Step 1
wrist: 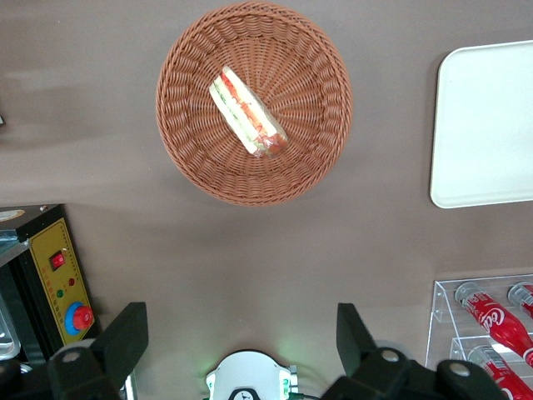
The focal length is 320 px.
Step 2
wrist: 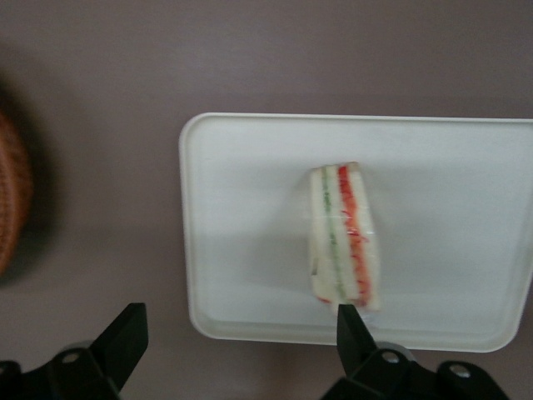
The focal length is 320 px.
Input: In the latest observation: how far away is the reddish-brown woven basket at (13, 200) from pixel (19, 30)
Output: approximately 170 mm
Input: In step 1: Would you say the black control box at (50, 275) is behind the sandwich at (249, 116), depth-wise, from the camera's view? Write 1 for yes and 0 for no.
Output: 1
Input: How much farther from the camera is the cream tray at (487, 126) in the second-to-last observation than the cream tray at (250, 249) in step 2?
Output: 172 mm
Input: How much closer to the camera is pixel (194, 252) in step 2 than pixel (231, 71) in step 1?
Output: 98 mm
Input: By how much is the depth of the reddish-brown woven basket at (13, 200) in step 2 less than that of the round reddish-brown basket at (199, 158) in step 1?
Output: 232 mm
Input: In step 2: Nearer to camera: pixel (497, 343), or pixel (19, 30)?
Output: pixel (19, 30)
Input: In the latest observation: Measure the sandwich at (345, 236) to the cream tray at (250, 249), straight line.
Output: approximately 119 mm
